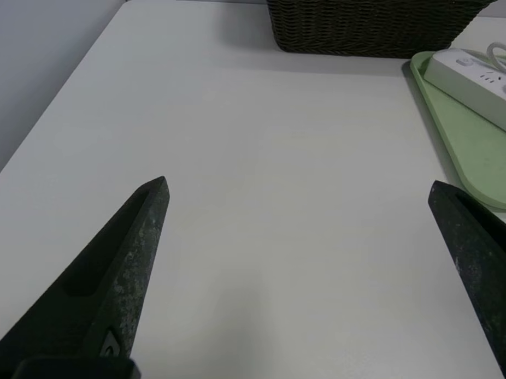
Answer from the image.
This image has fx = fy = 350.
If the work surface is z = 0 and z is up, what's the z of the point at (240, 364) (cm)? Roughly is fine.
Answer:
The point at (240, 364) is 0 centimetres above the work surface.
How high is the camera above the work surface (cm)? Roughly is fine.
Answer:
The camera is 23 centimetres above the work surface.
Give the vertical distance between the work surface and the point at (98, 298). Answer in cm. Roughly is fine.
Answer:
Measured up from the work surface, the point at (98, 298) is at 16 centimetres.
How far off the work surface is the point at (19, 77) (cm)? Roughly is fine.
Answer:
The point at (19, 77) is 2 centimetres above the work surface.
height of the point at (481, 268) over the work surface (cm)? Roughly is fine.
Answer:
The point at (481, 268) is 15 centimetres above the work surface.
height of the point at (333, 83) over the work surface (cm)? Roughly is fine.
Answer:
Relative to the work surface, the height of the point at (333, 83) is 0 centimetres.
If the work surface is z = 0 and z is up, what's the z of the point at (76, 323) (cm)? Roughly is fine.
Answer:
Measured up from the work surface, the point at (76, 323) is at 17 centimetres.
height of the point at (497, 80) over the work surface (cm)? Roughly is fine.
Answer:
The point at (497, 80) is 3 centimetres above the work surface.
